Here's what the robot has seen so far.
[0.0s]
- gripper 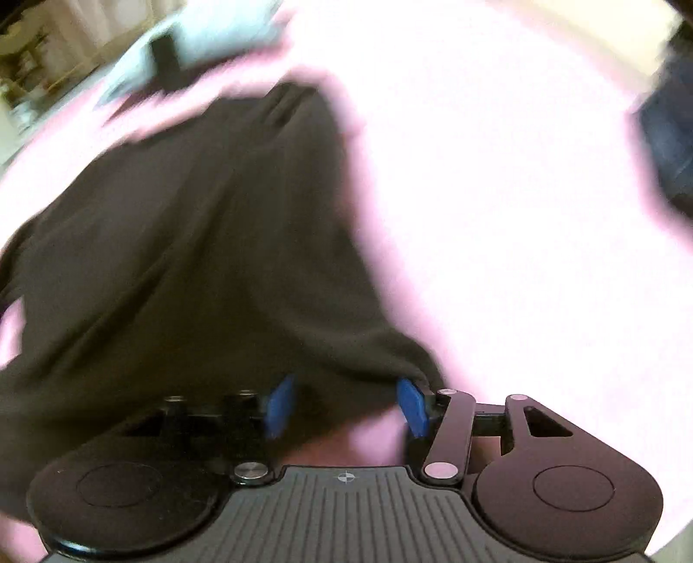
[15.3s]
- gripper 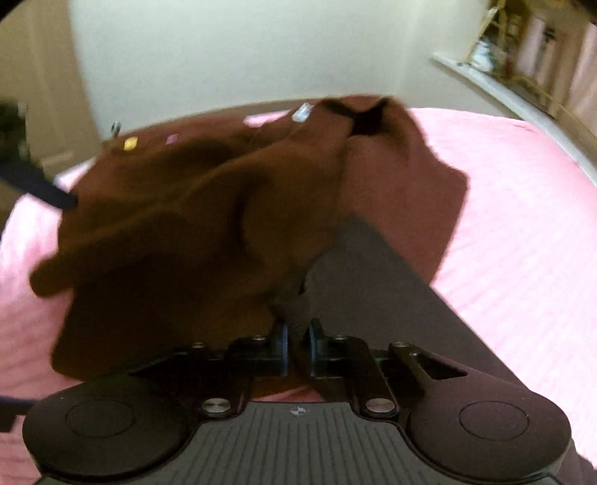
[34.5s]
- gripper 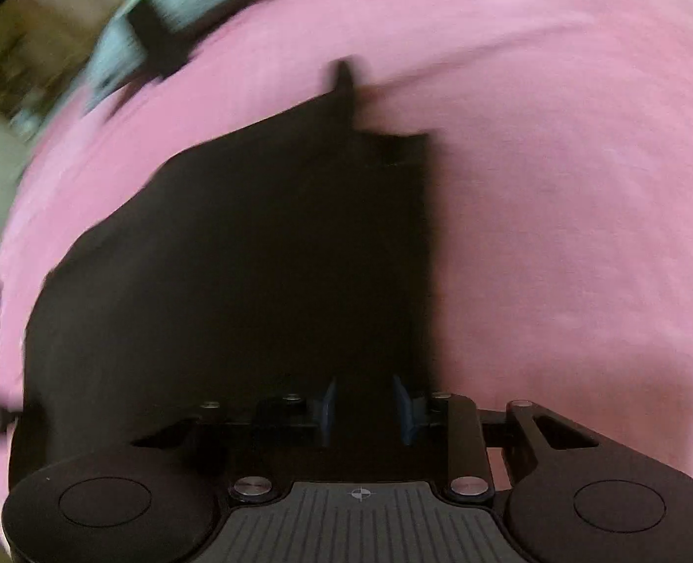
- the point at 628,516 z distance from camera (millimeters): 38
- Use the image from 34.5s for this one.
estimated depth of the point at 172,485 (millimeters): 52
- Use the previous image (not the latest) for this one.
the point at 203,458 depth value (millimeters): 42
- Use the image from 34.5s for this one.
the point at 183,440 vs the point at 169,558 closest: point at 169,558
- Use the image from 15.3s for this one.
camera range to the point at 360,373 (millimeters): 73
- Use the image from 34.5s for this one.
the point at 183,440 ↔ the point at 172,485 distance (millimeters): 18
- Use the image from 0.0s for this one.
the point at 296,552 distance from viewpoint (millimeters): 39
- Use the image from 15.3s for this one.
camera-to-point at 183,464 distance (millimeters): 39
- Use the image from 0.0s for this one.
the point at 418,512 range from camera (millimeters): 47
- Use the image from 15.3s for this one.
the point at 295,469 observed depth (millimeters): 41
